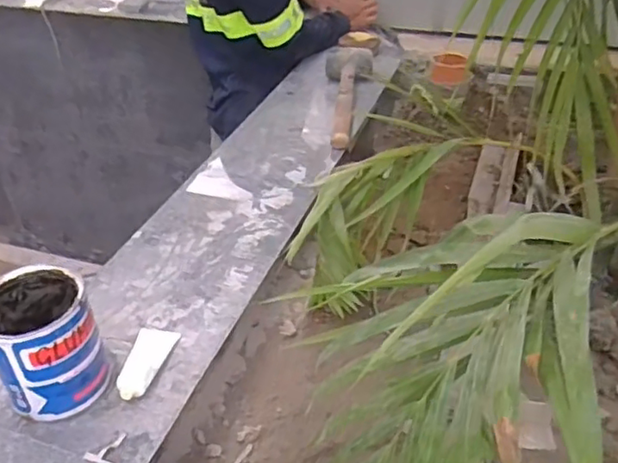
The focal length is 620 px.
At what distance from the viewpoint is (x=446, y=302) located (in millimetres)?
519

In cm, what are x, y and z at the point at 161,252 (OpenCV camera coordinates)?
(-19.8, 2.8, 83.1)

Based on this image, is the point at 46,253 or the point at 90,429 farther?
the point at 46,253

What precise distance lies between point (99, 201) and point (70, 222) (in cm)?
21.2

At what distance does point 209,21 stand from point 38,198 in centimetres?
117.3

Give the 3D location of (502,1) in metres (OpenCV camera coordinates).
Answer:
(0.376, -0.447, 1.201)

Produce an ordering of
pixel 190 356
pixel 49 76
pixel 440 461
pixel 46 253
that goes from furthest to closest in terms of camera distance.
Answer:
pixel 46 253, pixel 49 76, pixel 190 356, pixel 440 461

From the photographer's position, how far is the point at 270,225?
877 mm

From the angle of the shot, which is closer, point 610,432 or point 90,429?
point 90,429

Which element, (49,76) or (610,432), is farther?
(49,76)

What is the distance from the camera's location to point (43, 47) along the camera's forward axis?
5.888 feet

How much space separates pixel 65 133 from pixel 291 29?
1040 mm

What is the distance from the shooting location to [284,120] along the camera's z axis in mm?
1129

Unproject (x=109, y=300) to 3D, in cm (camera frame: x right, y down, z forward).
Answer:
(-24.2, 8.4, 75.3)

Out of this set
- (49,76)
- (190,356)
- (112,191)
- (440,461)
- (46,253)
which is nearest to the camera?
(440,461)

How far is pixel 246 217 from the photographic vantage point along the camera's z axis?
2.912 feet

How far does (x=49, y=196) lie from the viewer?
216.6 cm

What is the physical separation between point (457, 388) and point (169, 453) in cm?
35.3

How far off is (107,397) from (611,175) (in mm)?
633

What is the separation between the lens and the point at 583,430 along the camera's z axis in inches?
15.72

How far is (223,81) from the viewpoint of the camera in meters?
1.421

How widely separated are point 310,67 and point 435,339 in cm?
95.3

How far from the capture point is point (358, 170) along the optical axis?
2.478 feet
